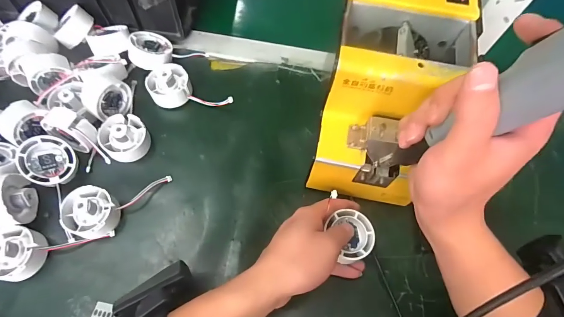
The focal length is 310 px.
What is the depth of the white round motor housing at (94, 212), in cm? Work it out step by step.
Edges: (60, 211), (121, 211)
Real size: about 6.7 cm
Size in the image = 121 - 60 = 61 px
Depth = focal length * real size / size in the image = 310 * 6.7 / 61 = 34.0 cm
